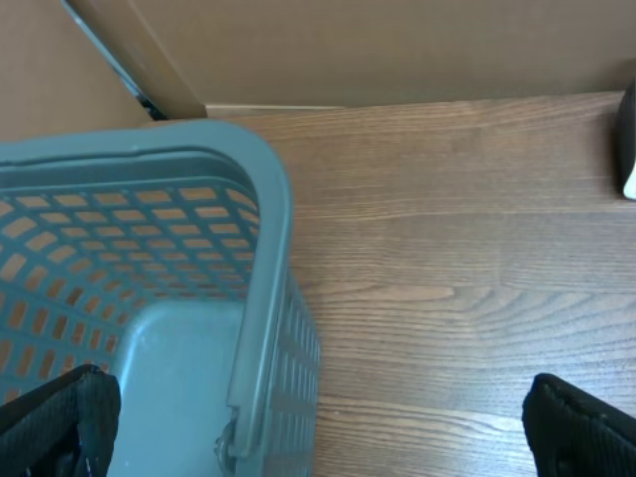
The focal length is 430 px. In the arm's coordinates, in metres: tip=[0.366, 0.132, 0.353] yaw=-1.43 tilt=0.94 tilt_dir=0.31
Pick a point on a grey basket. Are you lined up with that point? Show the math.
Grey basket: pixel (81, 257)
Going straight down, the gripper lands at: (399, 442)
Error right in the picture: about -0.275 m
Error up in the picture: about 0.151 m
Picture right, in the arm's axes = (cos(yaw), sin(yaw)) = (cos(-1.43), sin(-1.43)) = (0.140, -0.990)
Picture up, in the arm's axes = (-sin(yaw), cos(yaw)) = (0.990, 0.140)
Move = error right * picture right + error up * picture up = -0.275 * (0.140, -0.990) + 0.151 * (0.990, 0.140) = (0.111, 0.293) m
Target = tip + move = (0.366, 0.132) + (0.111, 0.293) = (0.477, 0.425) m
Length of the move = sqrt(0.111^2 + 0.293^2) = 0.313 m
Lined up (within 0.02 m)? 0.313 >= 0.02, so no
